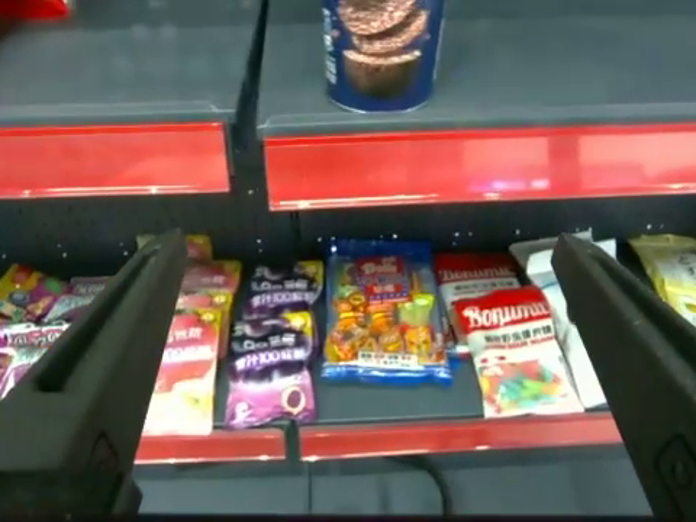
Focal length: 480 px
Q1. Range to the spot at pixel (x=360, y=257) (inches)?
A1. Looks like 28 in.

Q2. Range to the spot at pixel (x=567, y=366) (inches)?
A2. Looks like 25 in.

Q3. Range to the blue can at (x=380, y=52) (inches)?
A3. Looks like 10 in.

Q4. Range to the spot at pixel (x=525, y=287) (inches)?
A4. Looks like 27 in.

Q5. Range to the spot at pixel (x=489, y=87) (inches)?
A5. Looks like 11 in.

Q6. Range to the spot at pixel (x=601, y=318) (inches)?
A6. Looks like 4 in.

